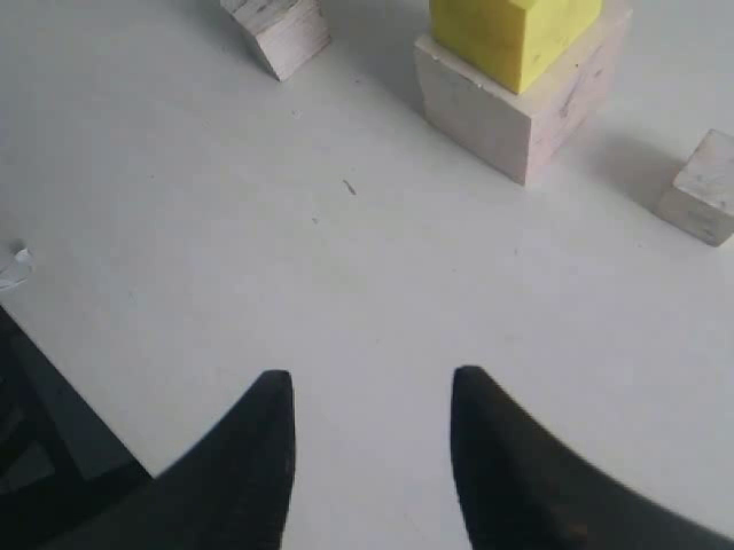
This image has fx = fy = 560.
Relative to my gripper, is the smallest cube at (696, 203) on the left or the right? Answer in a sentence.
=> To center on the smallest cube at (696, 203), the arm must translate right.
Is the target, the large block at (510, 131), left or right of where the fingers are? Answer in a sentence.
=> The side of the gripper that the large block at (510, 131) is on is the right.
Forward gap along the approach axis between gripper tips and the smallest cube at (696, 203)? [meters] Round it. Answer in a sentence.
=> The axial distance from the jaws to the smallest cube at (696, 203) is 0.18 meters.
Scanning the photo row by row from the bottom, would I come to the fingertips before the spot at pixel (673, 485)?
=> No.
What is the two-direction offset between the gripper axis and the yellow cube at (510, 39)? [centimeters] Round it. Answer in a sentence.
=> To center the yellow cube at (510, 39) on the tool axis, the gripper moves 7 centimeters right and 7 centimeters up.
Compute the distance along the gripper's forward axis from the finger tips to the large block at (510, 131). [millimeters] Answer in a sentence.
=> Depth-wise, along the approach, the large block at (510, 131) lies in front of the fingers by 209 millimeters.
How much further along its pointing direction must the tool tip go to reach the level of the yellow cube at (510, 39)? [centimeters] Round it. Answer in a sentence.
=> The yellow cube at (510, 39) lies ahead of the gripper tips, along the gripper axis, by 17 centimeters.
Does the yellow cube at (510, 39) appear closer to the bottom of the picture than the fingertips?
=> No.
